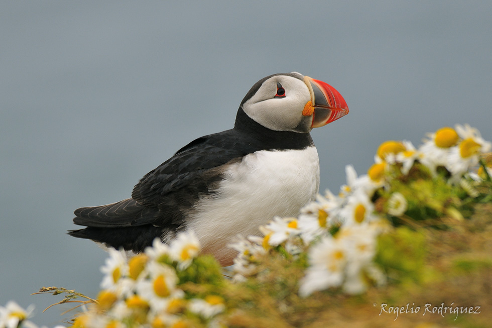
**What's the depth to the puffin?**
566 mm

**The spot at pixel (388, 186): more than 620 mm from the lens or not? Write 1 for yes and 0 for no.**
0

**For this image, is the camera closer to the spot at pixel (210, 235) or not, when compared with the spot at pixel (457, 147)? Write 1 for yes and 0 for no.**
0

**Estimate how far from the lens the spot at pixel (136, 210) is.**
595 mm

